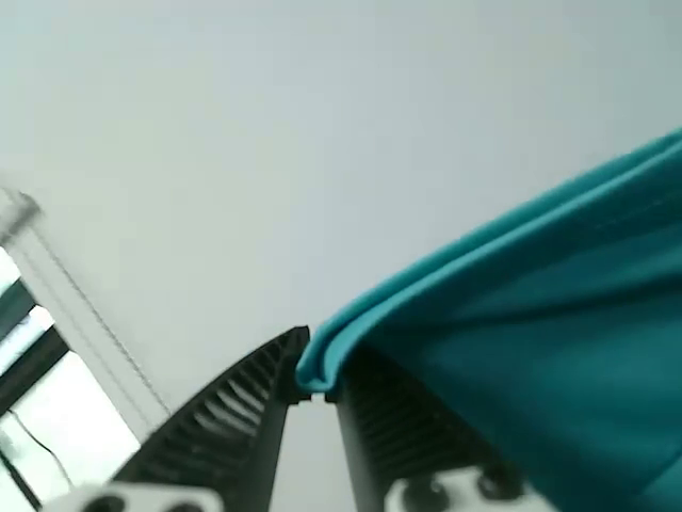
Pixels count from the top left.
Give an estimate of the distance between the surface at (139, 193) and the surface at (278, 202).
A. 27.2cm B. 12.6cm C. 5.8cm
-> B
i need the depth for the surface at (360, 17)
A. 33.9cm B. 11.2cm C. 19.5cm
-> A
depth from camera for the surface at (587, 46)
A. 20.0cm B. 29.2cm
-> B
